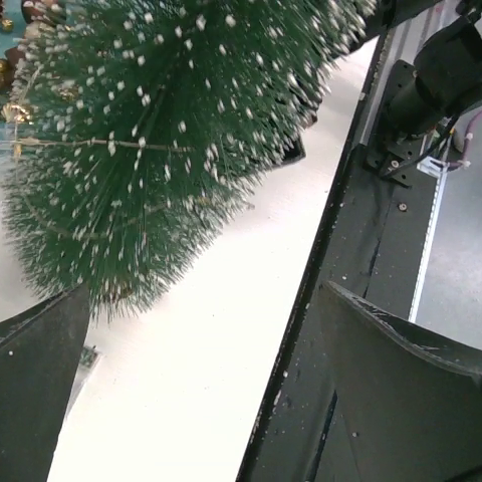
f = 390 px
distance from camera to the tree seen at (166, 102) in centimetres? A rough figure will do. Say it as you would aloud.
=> Seventeen centimetres.
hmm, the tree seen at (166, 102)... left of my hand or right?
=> Left.
